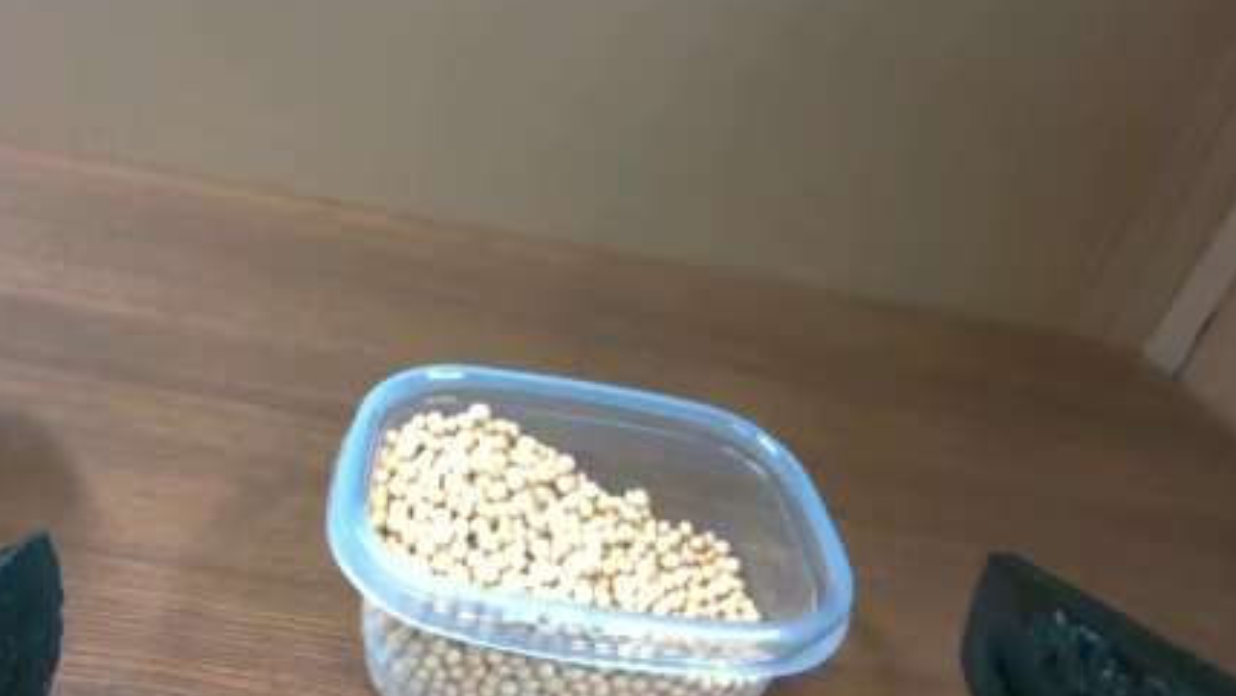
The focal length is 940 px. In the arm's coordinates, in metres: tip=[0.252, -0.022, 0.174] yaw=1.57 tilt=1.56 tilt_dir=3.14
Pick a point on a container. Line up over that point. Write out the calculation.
Container: pixel (503, 662)
Spot straight below the gripper: below the image
Offset right in the image ≈ 0.026 m
Offset up in the image ≈ 0.118 m
Image right, in the arm's axes = (cos(yaw), sin(yaw)) = (cos(1.57), sin(1.57)) = (0.001, 1.000)
Image up, in the arm's axes = (-sin(yaw), cos(yaw)) = (-1.000, 0.001)
Move = offset right · image right + offset up · image up = 0.026 · (0.001, 1.000) + 0.118 · (-1.000, 0.001) = (-0.118, 0.026) m
Target = tip + move = (0.252, -0.022) + (-0.118, 0.026) = (0.134, 0.004) m
Distance to move = √((-0.118)² + 0.026²) = 0.121 m
Lined up before moving (within 0.02 m)? 0.121 ≥ 0.02, so no
